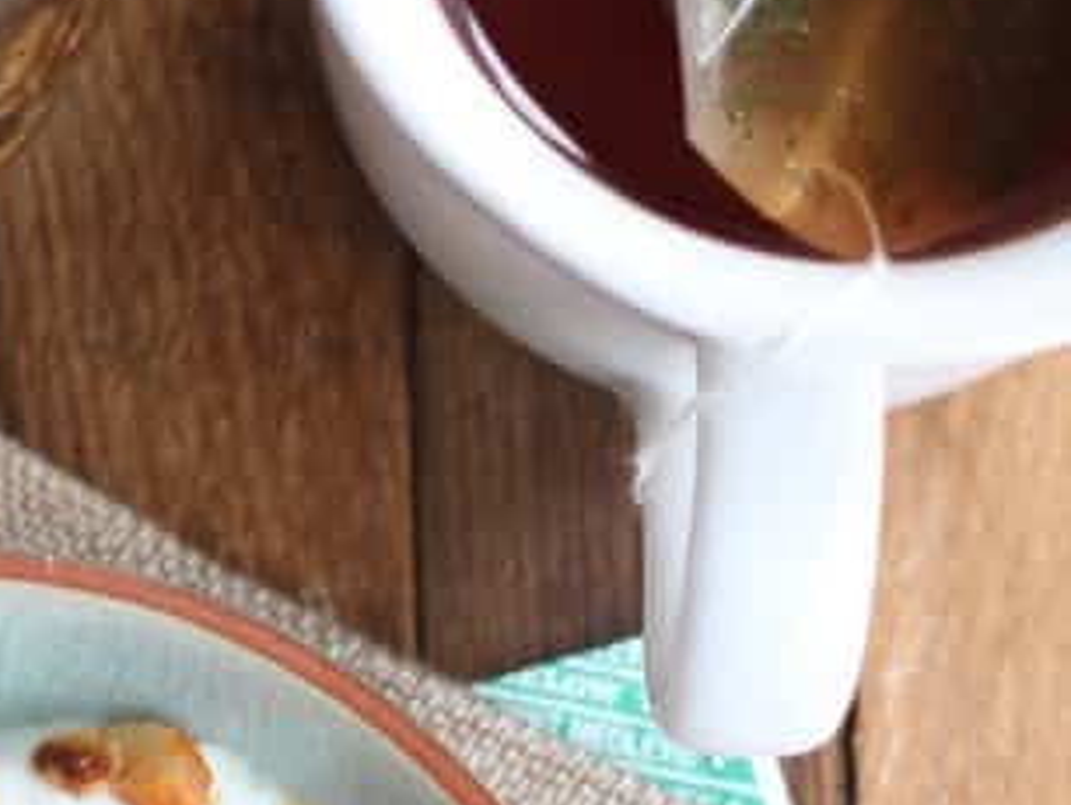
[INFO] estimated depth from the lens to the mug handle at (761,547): 18 in.
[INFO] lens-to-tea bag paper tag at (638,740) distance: 21 in.
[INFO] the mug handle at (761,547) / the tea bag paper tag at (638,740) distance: 3 in.
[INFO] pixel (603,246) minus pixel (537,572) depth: -3 in.
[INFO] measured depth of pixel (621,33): 19 in.
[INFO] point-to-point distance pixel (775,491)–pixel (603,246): 1 in.
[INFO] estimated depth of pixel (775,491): 18 in.
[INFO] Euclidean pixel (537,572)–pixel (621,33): 3 in.
